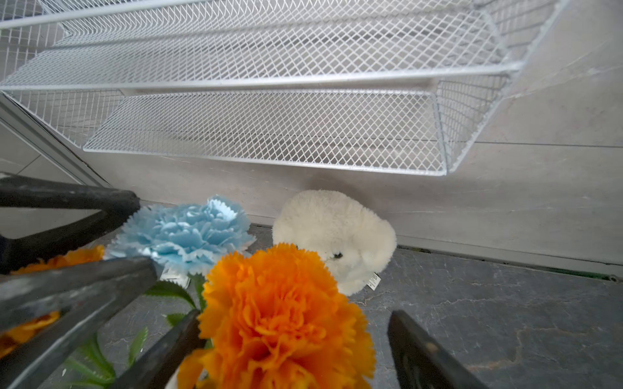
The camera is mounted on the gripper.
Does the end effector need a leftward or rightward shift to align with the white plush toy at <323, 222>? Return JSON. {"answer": "right"}
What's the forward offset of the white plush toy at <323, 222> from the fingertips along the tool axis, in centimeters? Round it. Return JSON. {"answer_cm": 15}
